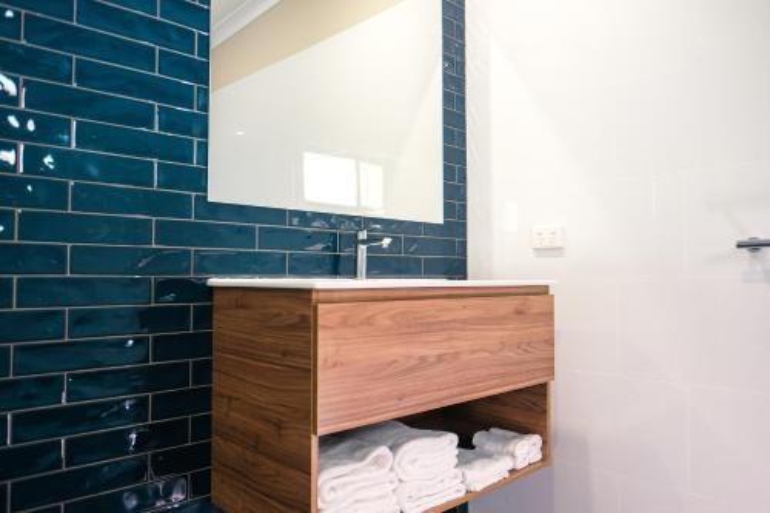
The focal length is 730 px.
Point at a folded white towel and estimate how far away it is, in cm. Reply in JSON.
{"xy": [413, 449], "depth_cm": 199.9}
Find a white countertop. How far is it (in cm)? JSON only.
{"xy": [362, 284], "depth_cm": 174.1}
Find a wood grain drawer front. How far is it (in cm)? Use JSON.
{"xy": [427, 353], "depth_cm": 189.7}
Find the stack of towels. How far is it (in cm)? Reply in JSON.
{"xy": [356, 478], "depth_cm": 182.9}
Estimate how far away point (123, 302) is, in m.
1.874
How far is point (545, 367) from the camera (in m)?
2.314
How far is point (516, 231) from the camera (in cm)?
268.5
